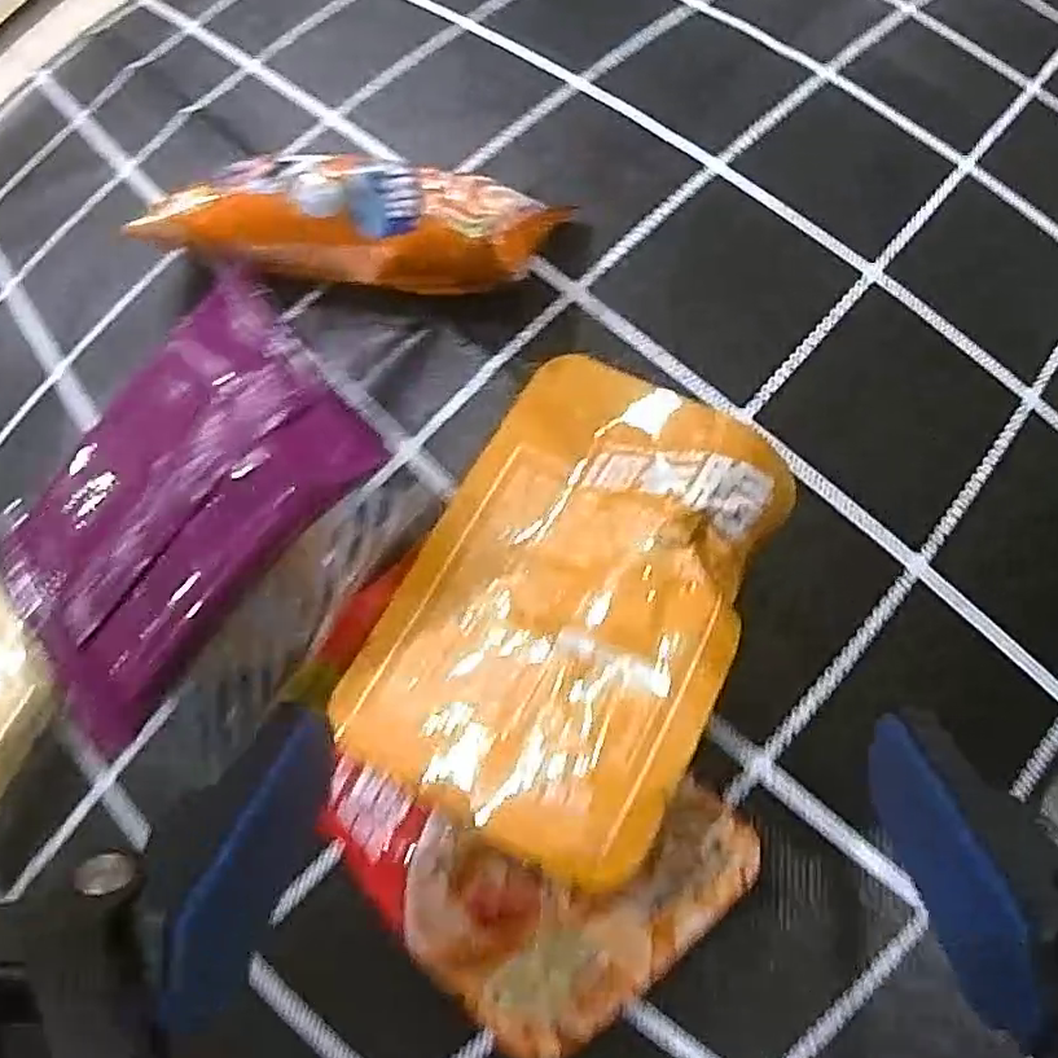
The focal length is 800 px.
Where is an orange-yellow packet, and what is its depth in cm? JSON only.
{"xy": [573, 610], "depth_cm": 13.7}
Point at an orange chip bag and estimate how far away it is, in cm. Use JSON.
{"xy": [352, 228], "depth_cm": 15.7}
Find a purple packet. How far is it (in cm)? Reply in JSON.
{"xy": [184, 506], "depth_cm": 12.4}
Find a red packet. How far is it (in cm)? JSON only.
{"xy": [573, 934], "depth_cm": 12.6}
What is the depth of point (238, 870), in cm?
7.4
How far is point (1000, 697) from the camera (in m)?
0.141
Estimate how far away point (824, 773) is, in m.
0.138
